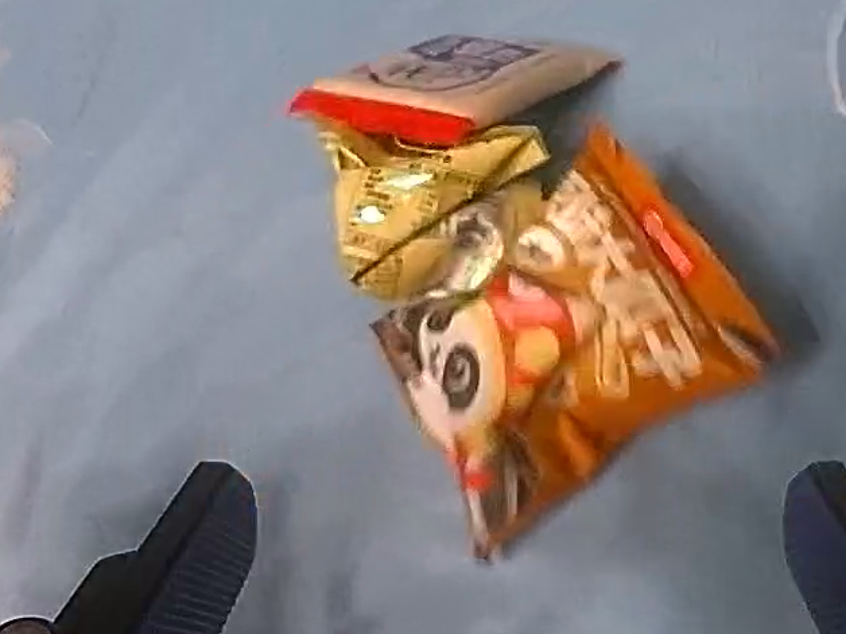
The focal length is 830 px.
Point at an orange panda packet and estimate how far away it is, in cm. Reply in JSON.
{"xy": [608, 323], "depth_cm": 18.9}
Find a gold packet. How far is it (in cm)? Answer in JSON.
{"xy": [429, 220], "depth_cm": 22.8}
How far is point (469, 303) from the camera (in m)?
0.199
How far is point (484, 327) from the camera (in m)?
0.195
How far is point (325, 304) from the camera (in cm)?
27.5
